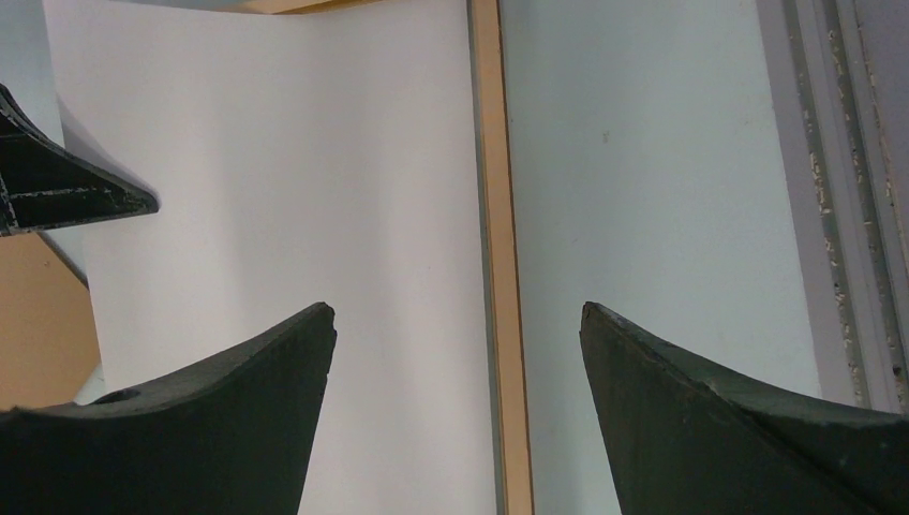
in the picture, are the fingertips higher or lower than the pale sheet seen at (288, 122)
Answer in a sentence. The fingertips are lower in the picture.
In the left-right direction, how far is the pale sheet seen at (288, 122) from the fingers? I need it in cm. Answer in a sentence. The lateral shift required before the jaws line up with the pale sheet seen at (288, 122) is 13.5cm left.
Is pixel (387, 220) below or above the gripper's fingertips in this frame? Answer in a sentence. Pixel (387, 220) appears above the gripper's fingertips in the frame.
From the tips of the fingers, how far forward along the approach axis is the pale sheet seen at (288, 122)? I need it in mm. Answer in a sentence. For the fingertips to be even with the pale sheet seen at (288, 122), the arm must advance 234mm.
